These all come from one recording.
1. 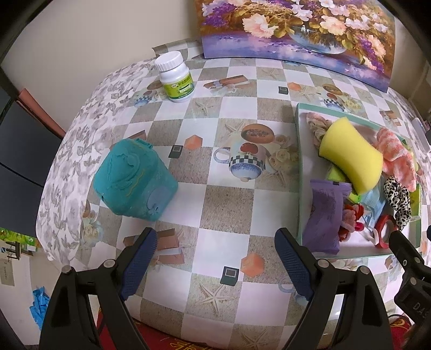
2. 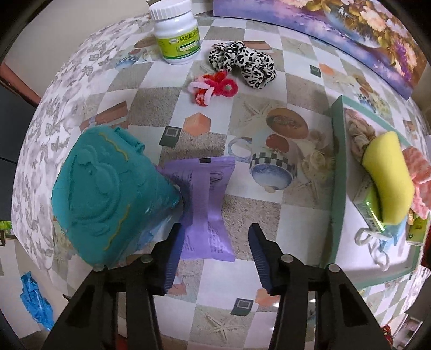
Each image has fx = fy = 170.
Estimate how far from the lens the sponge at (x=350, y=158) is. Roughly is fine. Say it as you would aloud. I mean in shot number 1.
one hundred fifty-one millimetres
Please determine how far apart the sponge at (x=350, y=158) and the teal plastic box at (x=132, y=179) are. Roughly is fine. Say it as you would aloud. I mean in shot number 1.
two hundred fifty-four millimetres
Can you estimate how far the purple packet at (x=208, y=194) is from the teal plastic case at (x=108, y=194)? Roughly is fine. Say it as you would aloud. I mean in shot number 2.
seventy-one millimetres
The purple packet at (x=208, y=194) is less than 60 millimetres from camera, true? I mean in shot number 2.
no
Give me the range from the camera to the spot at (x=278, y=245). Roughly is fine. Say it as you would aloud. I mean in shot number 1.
one hundred four millimetres
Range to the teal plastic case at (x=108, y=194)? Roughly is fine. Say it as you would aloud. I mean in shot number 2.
seventy-five millimetres
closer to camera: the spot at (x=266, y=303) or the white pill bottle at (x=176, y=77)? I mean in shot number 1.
the spot at (x=266, y=303)
